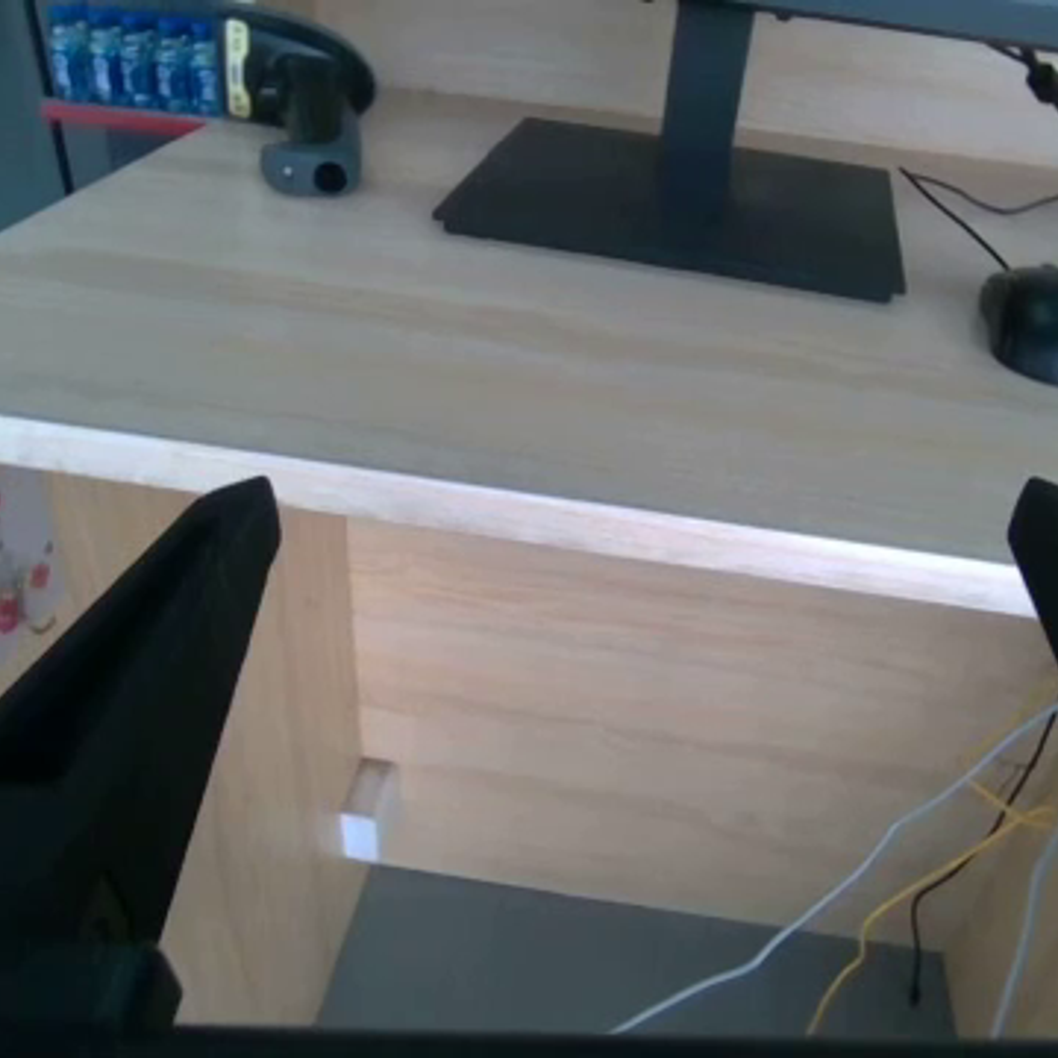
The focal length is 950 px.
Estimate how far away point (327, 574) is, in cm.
79.7
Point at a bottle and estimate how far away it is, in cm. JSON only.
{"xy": [142, 48], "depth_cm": 145.5}
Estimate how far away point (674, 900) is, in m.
1.101
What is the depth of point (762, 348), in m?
0.361
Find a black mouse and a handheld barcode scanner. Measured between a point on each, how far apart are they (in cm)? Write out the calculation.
Black mouse: at (1047, 307), depth ≈ 37.4 cm
Handheld barcode scanner: at (298, 74), depth ≈ 49.0 cm
Difference in the image plane ≈ 36.6 cm
Depth difference = 49.0 - 37.4 = 11.6 cm
Straight-line distance = sqrt(difference in the image plane^2 + depth difference^2) = sqrt(36.6^2 + 11.6^2) = 38.4 cm
